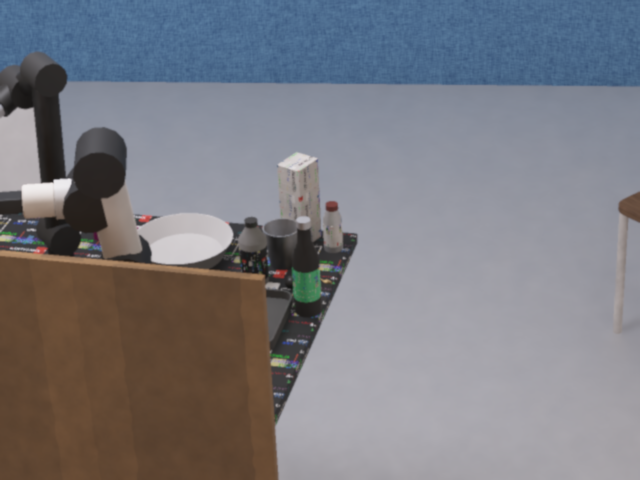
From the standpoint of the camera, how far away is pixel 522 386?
495.3 centimetres

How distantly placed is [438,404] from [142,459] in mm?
1671

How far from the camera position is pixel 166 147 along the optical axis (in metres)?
6.454

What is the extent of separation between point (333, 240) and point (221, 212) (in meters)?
2.168

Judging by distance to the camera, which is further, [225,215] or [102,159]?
[225,215]

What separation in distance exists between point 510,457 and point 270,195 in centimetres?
177.3

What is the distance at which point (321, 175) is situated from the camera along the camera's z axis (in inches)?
243.87

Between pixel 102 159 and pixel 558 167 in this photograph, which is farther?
pixel 558 167

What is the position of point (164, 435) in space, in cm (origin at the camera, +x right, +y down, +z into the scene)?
(-31.6, 39.8, 333.7)

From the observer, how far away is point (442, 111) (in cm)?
663.2

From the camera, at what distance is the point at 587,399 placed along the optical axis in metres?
4.882

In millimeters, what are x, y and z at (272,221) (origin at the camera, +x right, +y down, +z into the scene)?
(-110, -43, 3812)

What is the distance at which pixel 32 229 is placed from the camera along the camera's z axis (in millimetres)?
4022

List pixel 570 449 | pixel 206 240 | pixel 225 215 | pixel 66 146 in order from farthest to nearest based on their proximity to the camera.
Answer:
1. pixel 66 146
2. pixel 225 215
3. pixel 570 449
4. pixel 206 240

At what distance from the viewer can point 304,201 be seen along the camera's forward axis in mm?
3832

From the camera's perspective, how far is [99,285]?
10.456 ft

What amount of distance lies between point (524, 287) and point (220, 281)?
8.159ft
